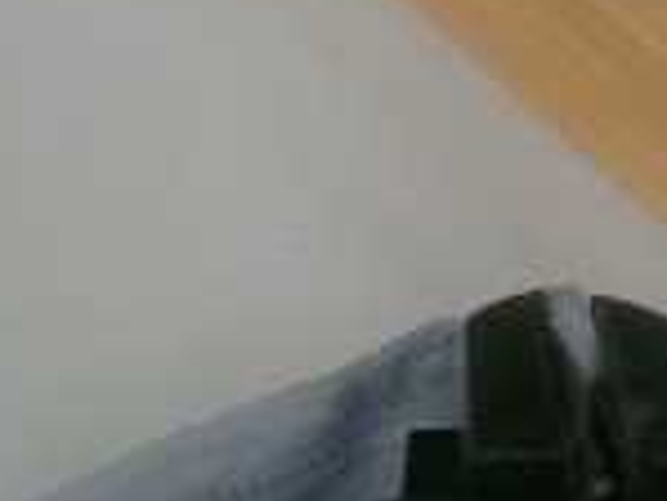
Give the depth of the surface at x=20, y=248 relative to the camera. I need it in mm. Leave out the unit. 268
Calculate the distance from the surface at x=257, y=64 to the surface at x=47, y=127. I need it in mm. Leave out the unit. 62
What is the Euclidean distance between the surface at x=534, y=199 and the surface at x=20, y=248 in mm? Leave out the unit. 137
